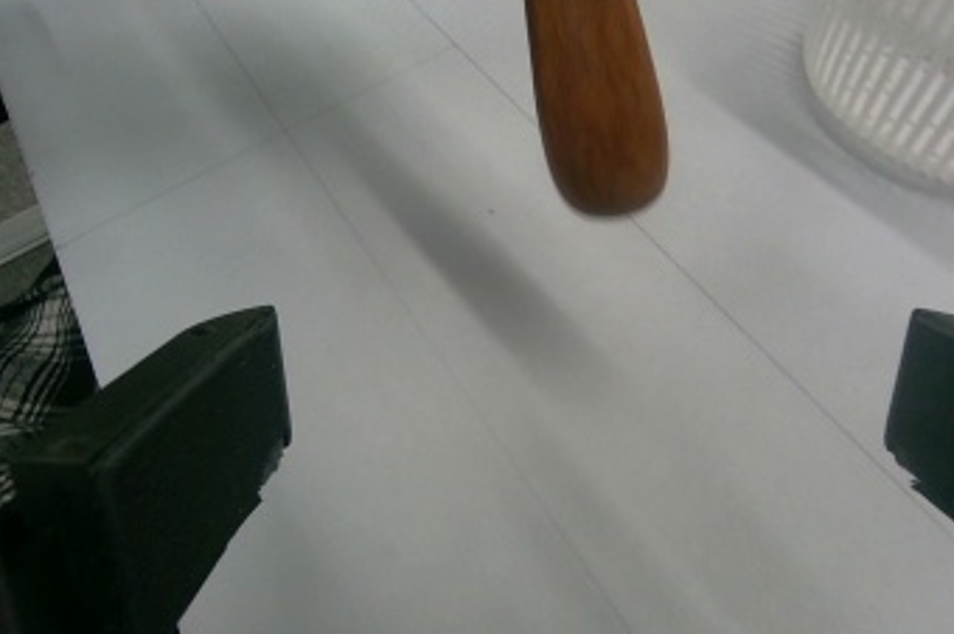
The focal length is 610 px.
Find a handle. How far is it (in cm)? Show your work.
Location: (599, 99)
Opposite edges: (538, 92), (655, 77)
Span in pixels = sqrt((655 - 538)^2 + (92 - 77)^2) = 118 px
Real span ≈ 2.7 cm
Depth = focal length * real span / span in pixels = 610 * 2.7 / 118 = 14.0 cm
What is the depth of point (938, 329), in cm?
8.3
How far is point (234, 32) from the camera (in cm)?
32.0
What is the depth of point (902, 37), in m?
0.211
